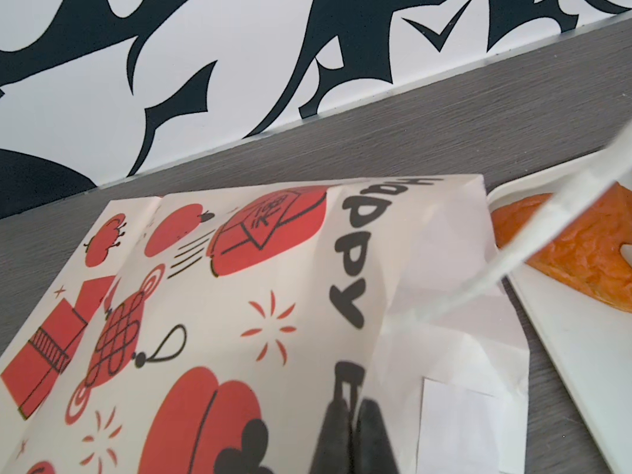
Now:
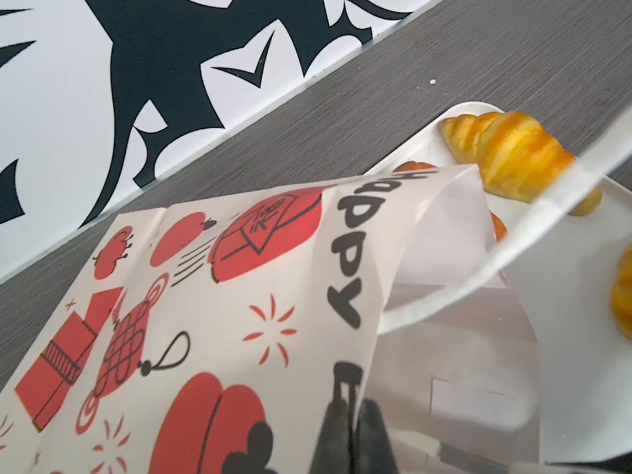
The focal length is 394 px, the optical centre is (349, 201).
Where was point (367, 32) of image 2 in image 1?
[573, 19]
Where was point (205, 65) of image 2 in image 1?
[397, 14]
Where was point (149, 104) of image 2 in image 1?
[335, 40]
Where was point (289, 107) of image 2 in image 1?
[464, 79]
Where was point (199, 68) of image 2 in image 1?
[390, 16]
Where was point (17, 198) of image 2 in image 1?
[206, 96]
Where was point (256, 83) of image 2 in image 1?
[438, 45]
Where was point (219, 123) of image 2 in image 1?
[389, 77]
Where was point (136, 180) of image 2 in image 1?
[301, 110]
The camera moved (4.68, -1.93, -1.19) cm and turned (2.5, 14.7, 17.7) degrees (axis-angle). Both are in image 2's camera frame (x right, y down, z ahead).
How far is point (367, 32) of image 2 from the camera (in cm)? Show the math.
Same point in image 1: (573, 19)
Lens distortion: small, but non-square pixels can throw off triangulation
Estimated depth: about 54.8 cm
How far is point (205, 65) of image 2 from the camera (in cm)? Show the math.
Same point in image 1: (397, 14)
Lens distortion: small, but non-square pixels can throw off triangulation
Estimated depth: about 43.7 cm
